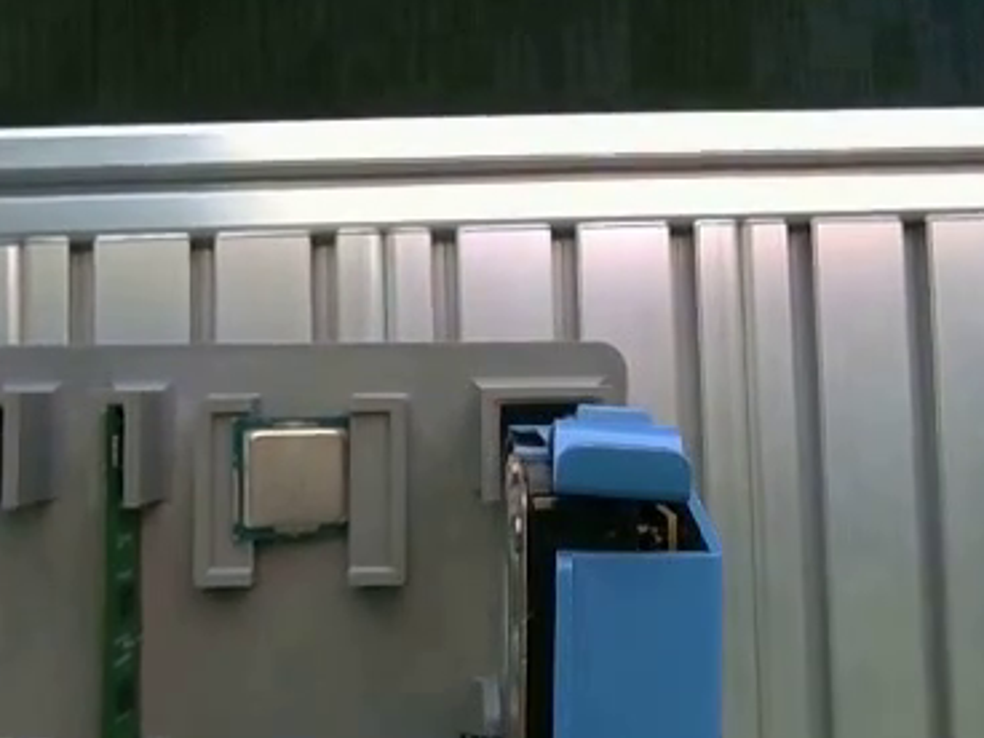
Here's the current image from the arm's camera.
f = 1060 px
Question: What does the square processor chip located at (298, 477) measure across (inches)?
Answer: About 1.3in

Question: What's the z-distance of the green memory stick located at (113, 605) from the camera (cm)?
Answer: About 30.7cm

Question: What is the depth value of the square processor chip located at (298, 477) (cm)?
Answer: About 32.3cm

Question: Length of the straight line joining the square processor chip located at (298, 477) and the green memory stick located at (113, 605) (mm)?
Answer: About 64mm

